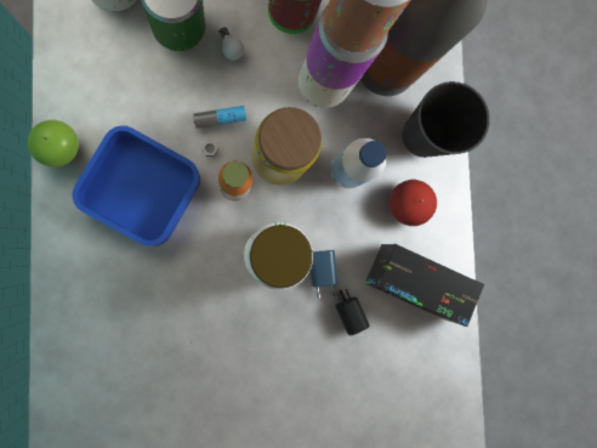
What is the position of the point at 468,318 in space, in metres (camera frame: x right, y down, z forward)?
(0.217, 0.120, 0.749)

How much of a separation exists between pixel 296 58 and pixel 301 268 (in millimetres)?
327

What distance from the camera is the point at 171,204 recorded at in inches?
30.68

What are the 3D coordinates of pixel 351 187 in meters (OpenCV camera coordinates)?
(0.073, -0.051, 0.799)

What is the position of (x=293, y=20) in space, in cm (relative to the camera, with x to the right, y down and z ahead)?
(-0.7, -27.2, 76.2)

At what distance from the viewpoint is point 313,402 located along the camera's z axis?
793 mm

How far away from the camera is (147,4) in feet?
2.233

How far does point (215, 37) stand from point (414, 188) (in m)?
0.346

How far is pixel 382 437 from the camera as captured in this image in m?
0.802

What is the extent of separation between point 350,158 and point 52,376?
18.63 inches

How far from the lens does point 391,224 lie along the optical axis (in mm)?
817

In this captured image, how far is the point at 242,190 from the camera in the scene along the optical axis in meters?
0.701

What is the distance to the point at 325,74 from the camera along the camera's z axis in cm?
65.6

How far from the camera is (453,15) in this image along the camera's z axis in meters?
0.569

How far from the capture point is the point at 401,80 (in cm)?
74.7
